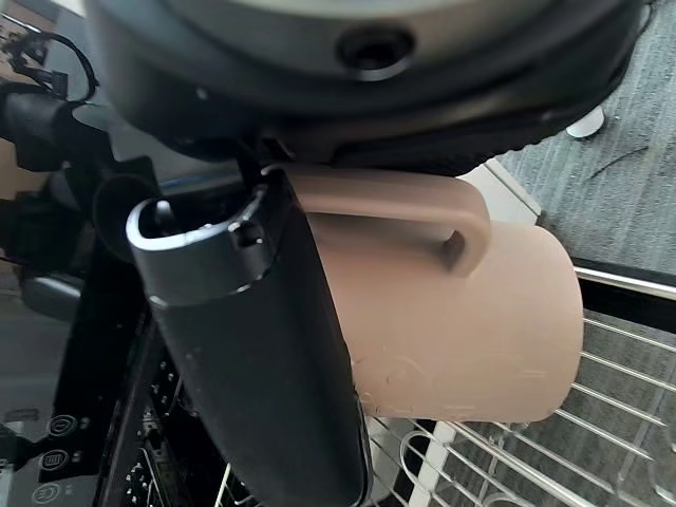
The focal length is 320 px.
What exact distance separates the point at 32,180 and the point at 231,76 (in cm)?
16.8

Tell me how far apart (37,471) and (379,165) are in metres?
0.26

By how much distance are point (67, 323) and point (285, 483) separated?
171 mm

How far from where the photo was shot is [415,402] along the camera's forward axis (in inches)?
4.16

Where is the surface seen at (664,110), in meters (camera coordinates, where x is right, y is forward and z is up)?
(0.534, 0.503, 0.254)

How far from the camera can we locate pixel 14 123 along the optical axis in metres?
0.14

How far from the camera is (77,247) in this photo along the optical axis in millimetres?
169

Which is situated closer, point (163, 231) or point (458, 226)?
point (163, 231)

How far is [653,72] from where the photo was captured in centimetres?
52.2

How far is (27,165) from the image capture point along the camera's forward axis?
5.85 inches

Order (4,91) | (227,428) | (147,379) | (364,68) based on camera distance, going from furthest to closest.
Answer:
(147,379) > (4,91) > (227,428) > (364,68)

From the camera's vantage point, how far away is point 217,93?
0.154ft

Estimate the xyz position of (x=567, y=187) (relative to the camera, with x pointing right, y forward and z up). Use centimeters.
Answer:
(42.9, 58.9, 14.7)

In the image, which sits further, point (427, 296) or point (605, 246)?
point (605, 246)

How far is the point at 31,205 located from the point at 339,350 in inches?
6.88

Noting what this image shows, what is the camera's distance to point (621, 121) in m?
0.55

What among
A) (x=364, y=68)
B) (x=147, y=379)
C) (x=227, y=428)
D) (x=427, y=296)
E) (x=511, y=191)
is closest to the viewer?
(x=364, y=68)

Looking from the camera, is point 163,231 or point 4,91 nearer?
point 163,231

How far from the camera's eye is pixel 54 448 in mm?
189

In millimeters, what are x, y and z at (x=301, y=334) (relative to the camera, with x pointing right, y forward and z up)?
(-7, 62, -13)

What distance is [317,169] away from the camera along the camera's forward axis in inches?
2.74

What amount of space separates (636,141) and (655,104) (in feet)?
0.22

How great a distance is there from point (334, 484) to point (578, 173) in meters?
0.71
